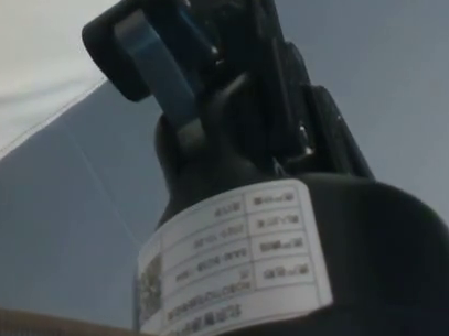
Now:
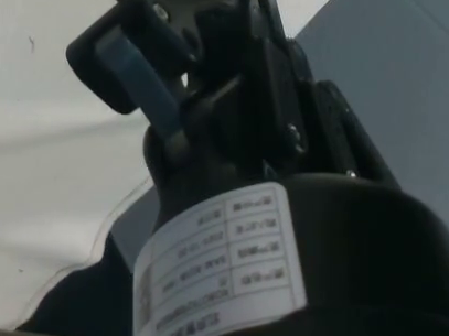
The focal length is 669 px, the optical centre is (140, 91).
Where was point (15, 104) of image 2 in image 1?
out of view
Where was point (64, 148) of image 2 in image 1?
out of view
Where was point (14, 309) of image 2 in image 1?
out of view
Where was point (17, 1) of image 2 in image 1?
out of view
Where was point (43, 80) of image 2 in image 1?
out of view
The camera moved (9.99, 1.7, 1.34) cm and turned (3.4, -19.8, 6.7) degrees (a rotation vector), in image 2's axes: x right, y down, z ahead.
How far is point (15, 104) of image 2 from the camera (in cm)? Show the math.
Same point in image 1: out of view, so can't triangulate
Depth by eye ≈ 45.8 cm
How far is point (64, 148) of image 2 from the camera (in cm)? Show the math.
Same point in image 1: out of view, so can't triangulate
Depth by eye ≈ 54.2 cm
